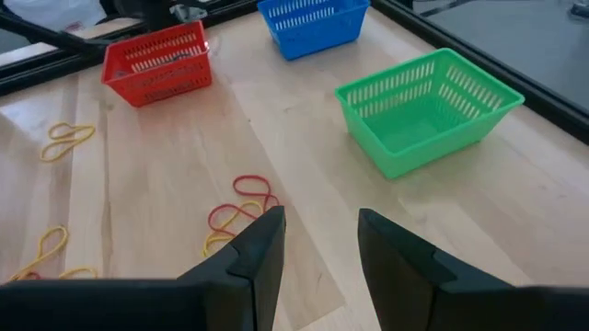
Rotate the picture 90 degrees anticlockwise: which edge, top or bottom, is the green basket located at (426, 107) now closer to?
[A] bottom [B] top
B
If a hand at the photo's centre reaches for the red basket located at (156, 68), does it go right or left?
[A] left [B] right
A
